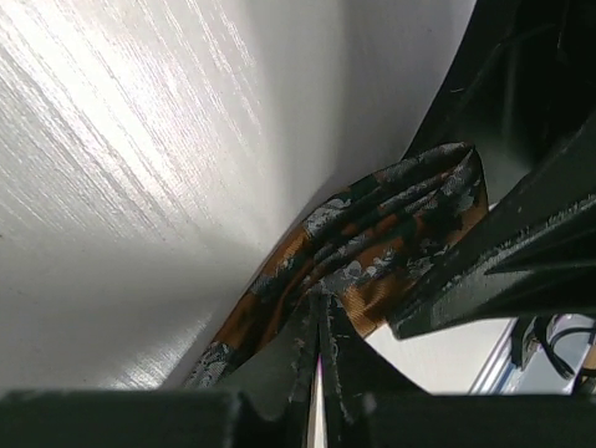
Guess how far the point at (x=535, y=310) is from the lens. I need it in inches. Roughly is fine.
6
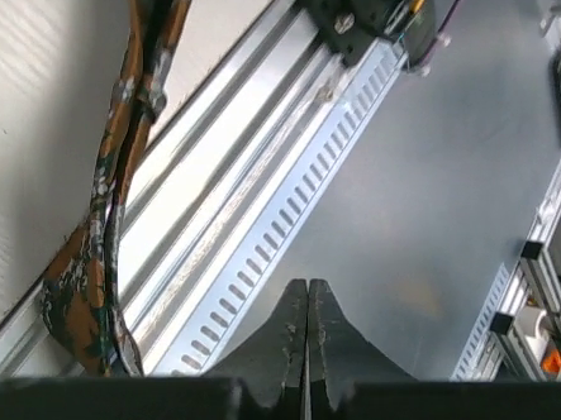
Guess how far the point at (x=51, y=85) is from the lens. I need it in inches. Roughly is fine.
10
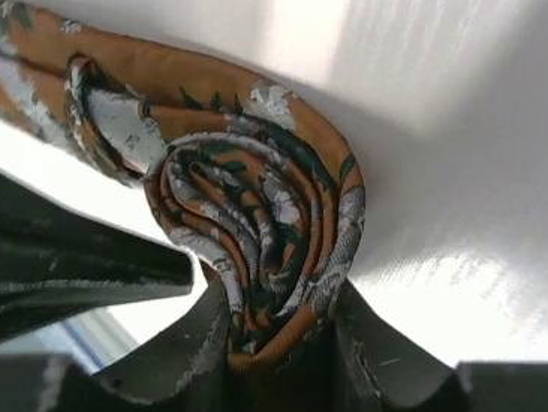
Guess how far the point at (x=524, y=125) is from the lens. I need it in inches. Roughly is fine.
5
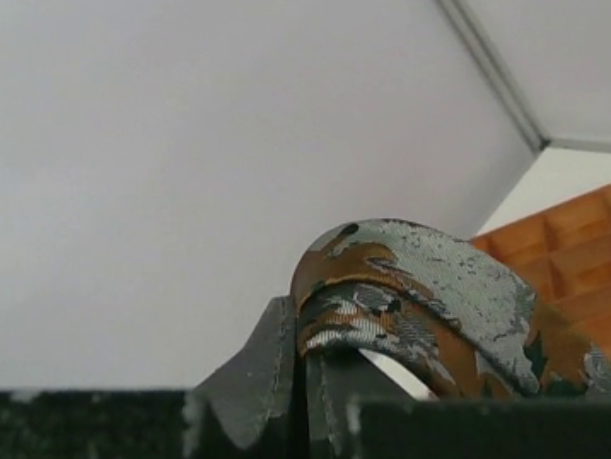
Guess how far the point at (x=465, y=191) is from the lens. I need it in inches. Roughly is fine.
43
